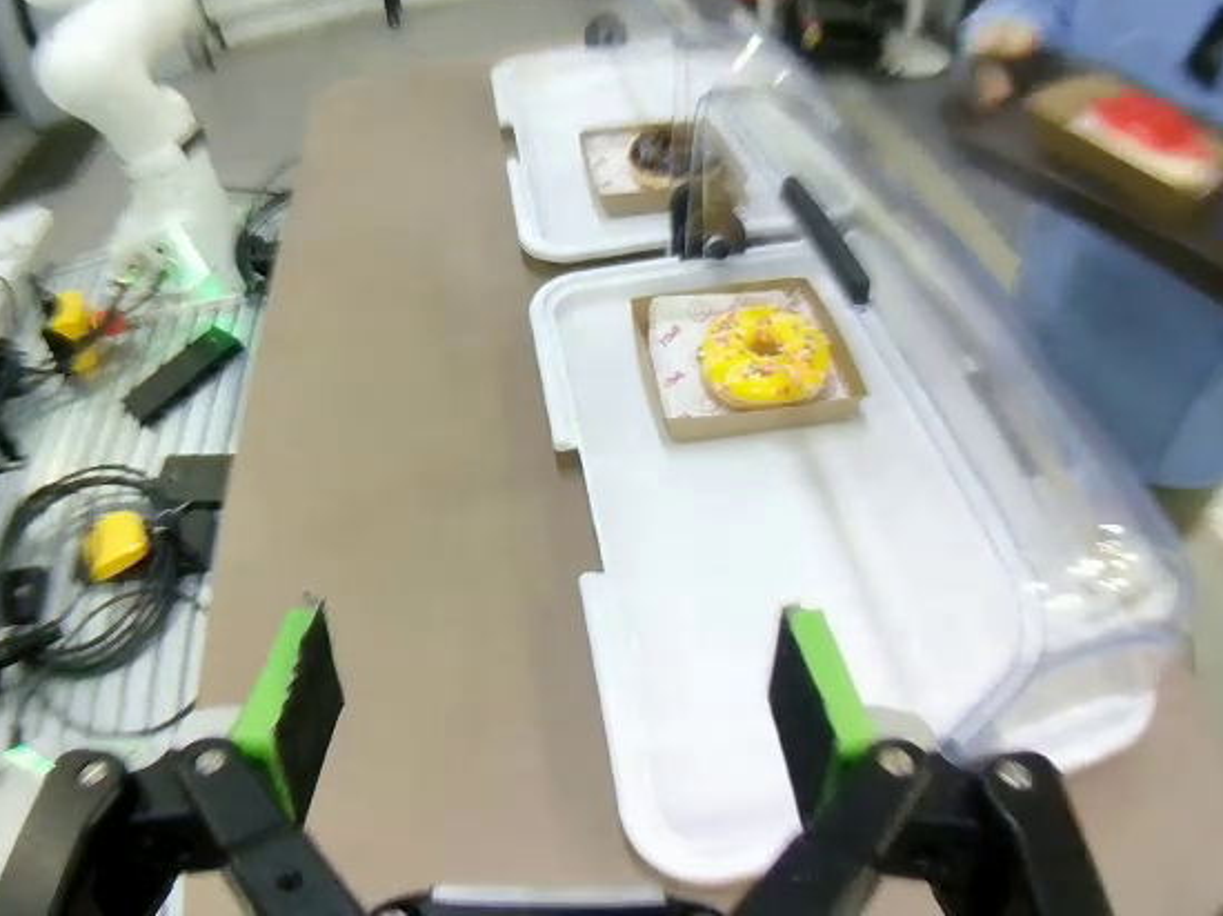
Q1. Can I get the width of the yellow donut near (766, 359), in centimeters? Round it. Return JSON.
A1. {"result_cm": 9}

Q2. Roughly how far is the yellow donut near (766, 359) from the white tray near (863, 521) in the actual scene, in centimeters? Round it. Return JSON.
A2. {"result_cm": 13}

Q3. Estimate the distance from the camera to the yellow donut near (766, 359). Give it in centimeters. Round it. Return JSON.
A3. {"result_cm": 53}

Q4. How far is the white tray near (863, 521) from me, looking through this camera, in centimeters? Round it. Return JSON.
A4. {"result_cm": 46}

